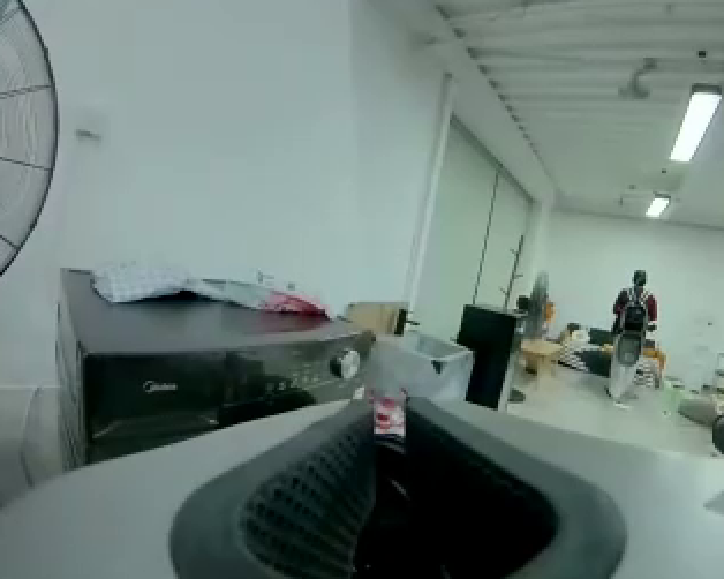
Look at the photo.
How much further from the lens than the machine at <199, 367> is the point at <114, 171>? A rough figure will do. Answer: 0.4 meters
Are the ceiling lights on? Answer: Yes, they are on
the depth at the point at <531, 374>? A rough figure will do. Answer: 4.3 meters
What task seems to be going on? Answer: Possibly handling laundry
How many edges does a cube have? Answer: Twelve edges
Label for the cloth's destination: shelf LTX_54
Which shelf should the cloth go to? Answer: The cloth should go to shelf LTX_54.
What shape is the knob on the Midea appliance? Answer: Round
